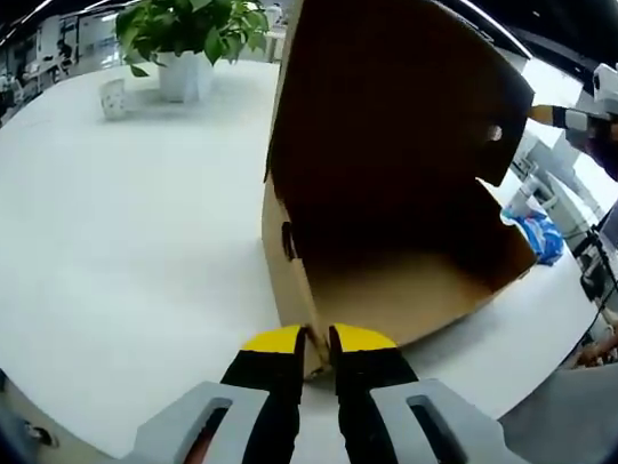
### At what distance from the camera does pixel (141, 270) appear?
The estimated depth of pixel (141, 270) from the camera is 0.193m.

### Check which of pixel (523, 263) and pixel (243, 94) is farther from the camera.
Ranking pixel (523, 263) and pixel (243, 94) by depth, the farther comes out as pixel (243, 94).

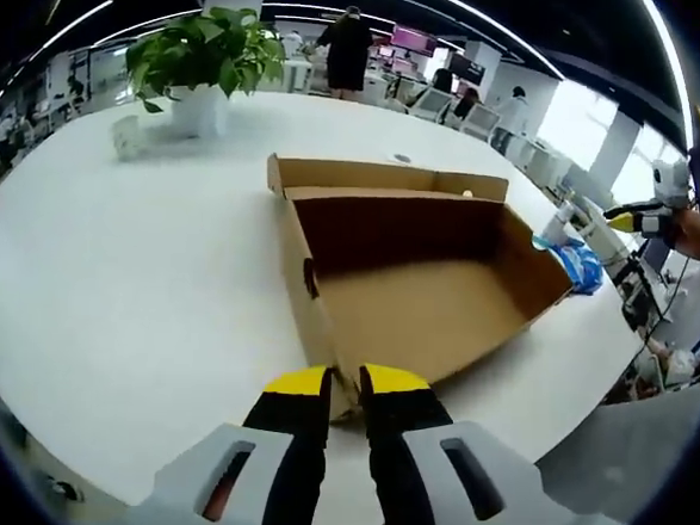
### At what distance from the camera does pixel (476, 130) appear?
The estimated depth of pixel (476, 130) from the camera is 2.603m.

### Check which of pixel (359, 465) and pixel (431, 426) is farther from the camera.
Ranking pixel (359, 465) and pixel (431, 426) by depth, the farther comes out as pixel (359, 465).

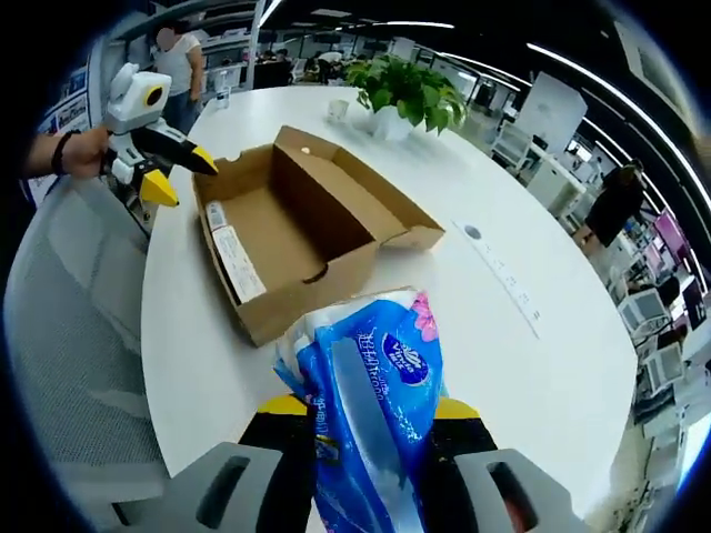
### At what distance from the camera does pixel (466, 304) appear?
The estimated depth of pixel (466, 304) from the camera is 0.336m.

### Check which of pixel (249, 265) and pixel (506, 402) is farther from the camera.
Ranking pixel (249, 265) and pixel (506, 402) by depth, the farther comes out as pixel (506, 402).

